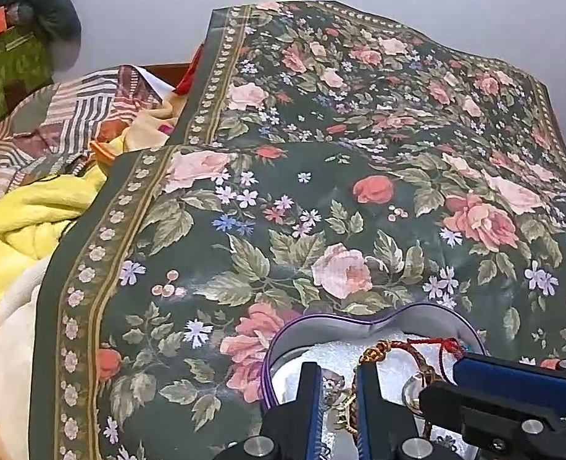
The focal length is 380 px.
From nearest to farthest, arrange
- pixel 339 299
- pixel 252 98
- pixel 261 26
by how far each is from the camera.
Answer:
1. pixel 339 299
2. pixel 252 98
3. pixel 261 26

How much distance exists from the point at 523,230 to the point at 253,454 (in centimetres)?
24.9

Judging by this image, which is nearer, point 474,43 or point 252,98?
point 252,98

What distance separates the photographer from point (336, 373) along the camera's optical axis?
5.77 inches

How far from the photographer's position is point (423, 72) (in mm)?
628

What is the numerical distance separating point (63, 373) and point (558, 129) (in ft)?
3.064

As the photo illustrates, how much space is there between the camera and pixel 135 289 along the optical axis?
0.654 ft

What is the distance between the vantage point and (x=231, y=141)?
43.1 centimetres

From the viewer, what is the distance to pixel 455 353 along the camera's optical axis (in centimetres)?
15.7

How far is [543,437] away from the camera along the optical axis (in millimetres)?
75

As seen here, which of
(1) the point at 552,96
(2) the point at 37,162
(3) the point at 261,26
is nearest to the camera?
(3) the point at 261,26

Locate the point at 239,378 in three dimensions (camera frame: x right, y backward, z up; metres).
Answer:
(-0.022, -0.166, -0.067)

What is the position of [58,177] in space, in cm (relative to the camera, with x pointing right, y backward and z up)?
(-24.6, -36.1, 6.4)

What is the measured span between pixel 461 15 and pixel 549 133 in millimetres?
878

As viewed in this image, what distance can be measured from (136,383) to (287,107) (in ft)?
1.372

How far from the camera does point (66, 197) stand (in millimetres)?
328

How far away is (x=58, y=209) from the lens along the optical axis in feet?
1.069

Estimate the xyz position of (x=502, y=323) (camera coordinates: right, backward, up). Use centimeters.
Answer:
(12.9, -19.2, -5.3)

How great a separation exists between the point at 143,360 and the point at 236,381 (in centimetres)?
4.7

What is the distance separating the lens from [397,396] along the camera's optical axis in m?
0.141

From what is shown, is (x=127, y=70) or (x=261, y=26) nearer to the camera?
(x=261, y=26)

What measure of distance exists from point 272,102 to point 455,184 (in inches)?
11.80

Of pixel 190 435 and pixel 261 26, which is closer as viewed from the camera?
pixel 190 435
